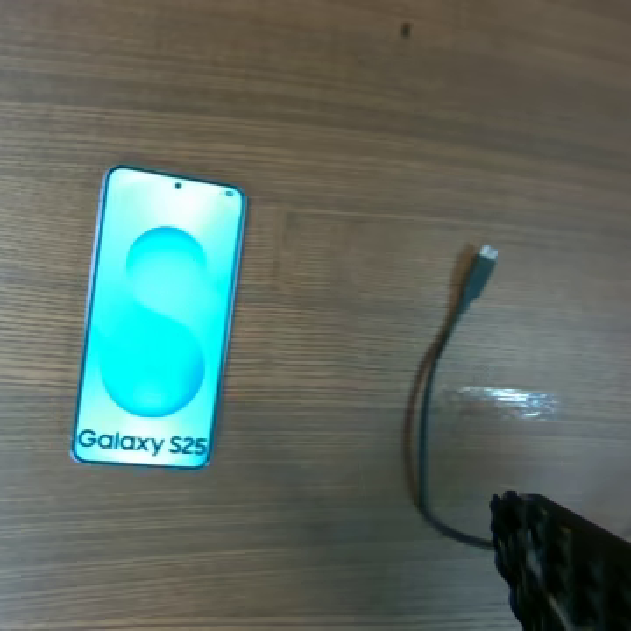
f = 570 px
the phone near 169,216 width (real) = 6.9 cm
